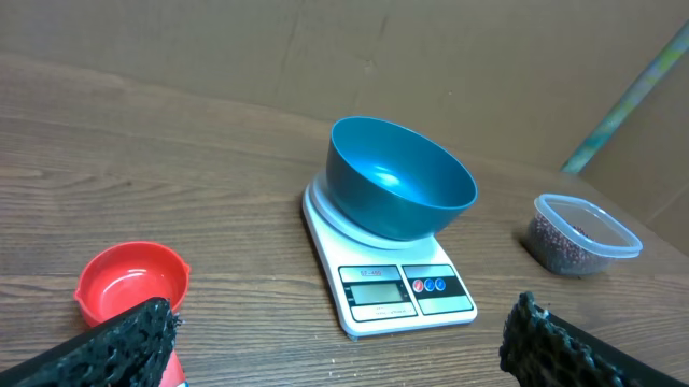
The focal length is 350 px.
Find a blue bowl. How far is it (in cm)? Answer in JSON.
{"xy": [385, 159], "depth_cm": 45.0}
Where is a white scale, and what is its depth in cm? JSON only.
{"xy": [398, 289], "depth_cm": 33.2}
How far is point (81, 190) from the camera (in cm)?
31.3
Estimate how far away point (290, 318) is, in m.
0.29
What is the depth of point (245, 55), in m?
0.55
